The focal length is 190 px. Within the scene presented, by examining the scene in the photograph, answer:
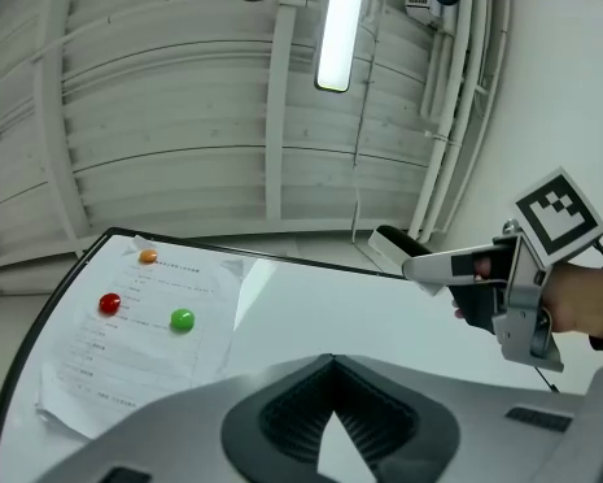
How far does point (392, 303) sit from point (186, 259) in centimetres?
44.0

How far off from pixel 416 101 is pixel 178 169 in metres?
1.913

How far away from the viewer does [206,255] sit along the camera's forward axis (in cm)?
35.7

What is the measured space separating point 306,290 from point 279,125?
3.647ft

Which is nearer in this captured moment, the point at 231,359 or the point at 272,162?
the point at 231,359

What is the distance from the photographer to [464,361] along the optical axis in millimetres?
296

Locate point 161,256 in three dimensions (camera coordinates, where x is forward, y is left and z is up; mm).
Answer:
(312, 244, -20)

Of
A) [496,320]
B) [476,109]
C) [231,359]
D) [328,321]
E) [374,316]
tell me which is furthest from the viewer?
[476,109]

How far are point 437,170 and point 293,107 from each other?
3.709ft

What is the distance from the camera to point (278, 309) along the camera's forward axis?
11.68 inches

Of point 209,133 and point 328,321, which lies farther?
point 209,133

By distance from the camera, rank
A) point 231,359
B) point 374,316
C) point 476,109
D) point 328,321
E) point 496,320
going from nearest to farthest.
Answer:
point 496,320
point 231,359
point 328,321
point 374,316
point 476,109

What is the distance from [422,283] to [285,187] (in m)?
1.463

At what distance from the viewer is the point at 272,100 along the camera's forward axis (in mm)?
1043

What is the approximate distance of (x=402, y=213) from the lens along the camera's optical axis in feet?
6.092

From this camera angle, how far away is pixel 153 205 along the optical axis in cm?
138.2

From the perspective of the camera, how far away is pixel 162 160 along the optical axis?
1.245 meters

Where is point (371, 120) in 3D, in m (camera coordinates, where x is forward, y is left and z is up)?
(1.361, -0.512, 0.959)

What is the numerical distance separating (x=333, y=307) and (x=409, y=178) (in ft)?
5.899

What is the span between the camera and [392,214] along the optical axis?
184.3cm

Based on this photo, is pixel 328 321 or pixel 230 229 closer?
pixel 328 321

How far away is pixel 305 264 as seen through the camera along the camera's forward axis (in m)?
0.446

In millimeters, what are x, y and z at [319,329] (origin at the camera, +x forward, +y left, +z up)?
(286, -26, -137)
